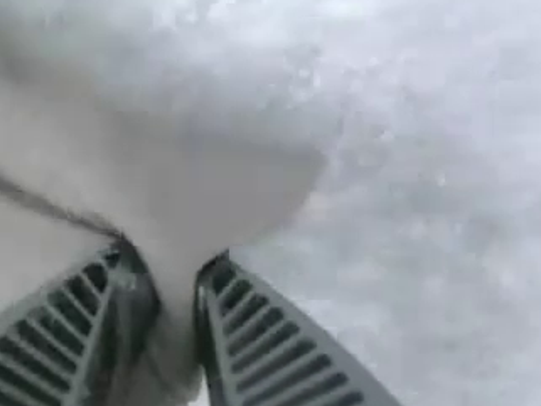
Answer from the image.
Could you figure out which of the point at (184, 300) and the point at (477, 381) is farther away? The point at (477, 381)
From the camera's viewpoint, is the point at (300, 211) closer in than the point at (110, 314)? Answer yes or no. No
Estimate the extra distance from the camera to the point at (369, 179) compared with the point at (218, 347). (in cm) 20.5 cm
